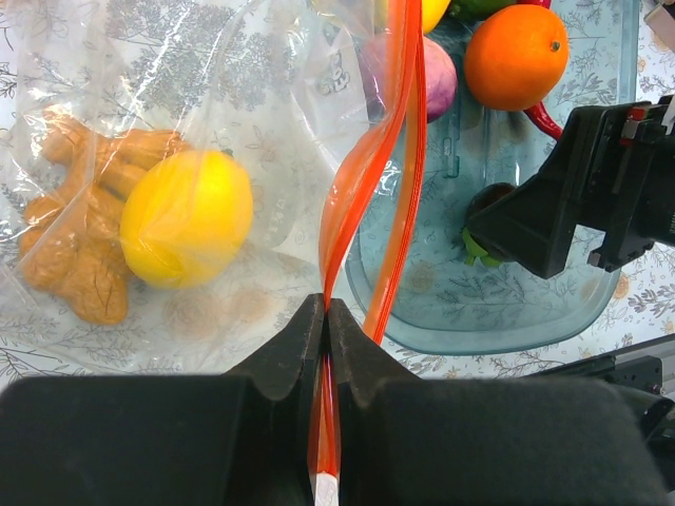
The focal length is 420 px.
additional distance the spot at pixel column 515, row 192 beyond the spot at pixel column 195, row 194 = 53 millimetres
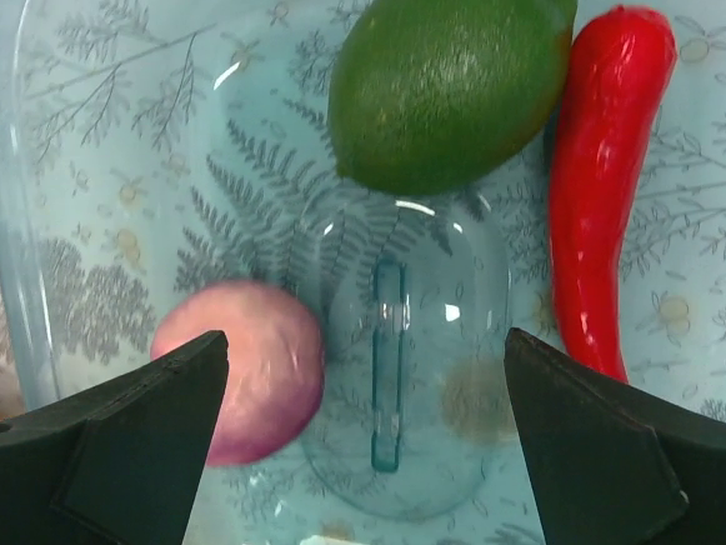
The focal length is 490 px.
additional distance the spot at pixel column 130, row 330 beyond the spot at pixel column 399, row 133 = 118 millimetres
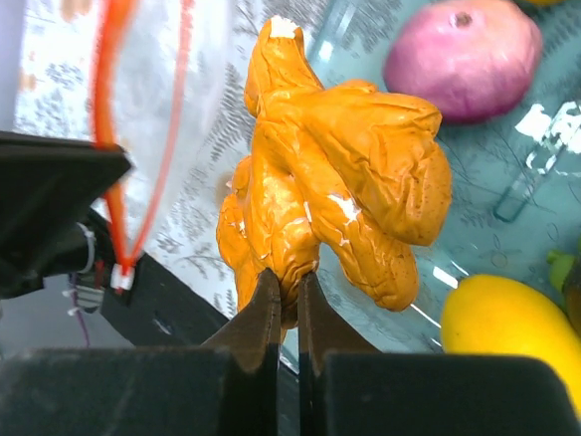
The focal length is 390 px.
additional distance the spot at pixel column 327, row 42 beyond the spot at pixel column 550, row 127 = 79 millimetres
